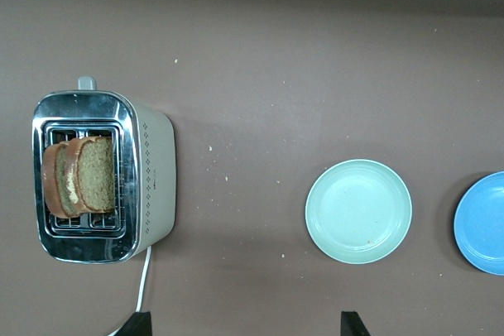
Compute the distance between the fingertips and the slice at (60,204). Report lengths in millimeters.
368

After a 500 mm push forward along its pointing axis, is the end effector still shy of the toaster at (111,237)? Write 1 for yes and 0 for no.
0

The gripper needs to line up with the toaster; what side-to-side move does that take? Report lengths in millimeters.
left: 214

